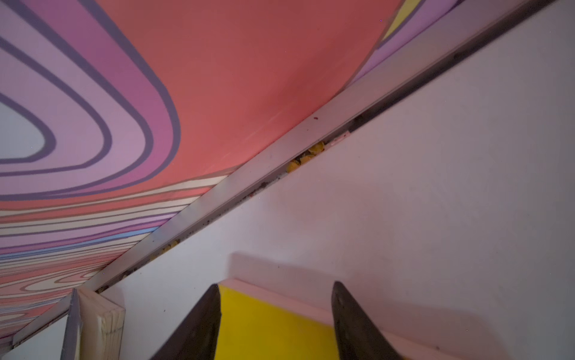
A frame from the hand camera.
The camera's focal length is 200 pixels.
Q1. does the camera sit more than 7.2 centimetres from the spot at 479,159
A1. Yep.

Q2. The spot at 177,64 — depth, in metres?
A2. 0.100 metres.

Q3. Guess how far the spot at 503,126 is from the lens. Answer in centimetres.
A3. 8.9 centimetres.

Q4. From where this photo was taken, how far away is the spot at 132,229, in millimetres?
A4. 227 millimetres.

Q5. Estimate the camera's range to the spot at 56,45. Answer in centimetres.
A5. 8.0 centimetres.

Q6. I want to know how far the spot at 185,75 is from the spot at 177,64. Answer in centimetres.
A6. 0.7 centimetres.

